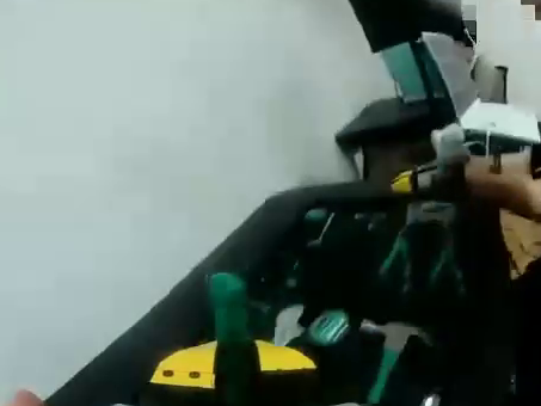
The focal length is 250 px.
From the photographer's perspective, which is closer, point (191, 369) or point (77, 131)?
point (191, 369)

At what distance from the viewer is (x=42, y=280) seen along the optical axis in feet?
1.09

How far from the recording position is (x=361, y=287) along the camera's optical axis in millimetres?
325

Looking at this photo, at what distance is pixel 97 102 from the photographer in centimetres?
45.7

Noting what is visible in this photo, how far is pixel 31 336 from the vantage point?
28.3 centimetres

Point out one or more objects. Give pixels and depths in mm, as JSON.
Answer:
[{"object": "open black toolbox", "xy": [370, 274], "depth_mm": 340}]

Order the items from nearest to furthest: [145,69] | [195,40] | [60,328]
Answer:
[60,328]
[145,69]
[195,40]

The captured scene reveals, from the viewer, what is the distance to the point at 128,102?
0.52 metres

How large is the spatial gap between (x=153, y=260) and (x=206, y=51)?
2.216 ft

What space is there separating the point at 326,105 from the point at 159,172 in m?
1.04

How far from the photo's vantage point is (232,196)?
76.7cm

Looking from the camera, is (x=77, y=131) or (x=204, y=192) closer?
(x=77, y=131)

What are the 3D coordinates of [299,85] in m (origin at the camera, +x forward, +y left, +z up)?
(1.122, -0.152, 0.563)

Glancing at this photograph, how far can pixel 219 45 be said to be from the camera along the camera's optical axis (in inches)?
30.24

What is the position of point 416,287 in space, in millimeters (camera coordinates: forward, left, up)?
(280, -195, -101)

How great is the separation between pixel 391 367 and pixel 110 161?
2.031 feet

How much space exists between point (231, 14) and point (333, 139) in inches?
32.09

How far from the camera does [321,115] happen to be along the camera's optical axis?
49.56 inches
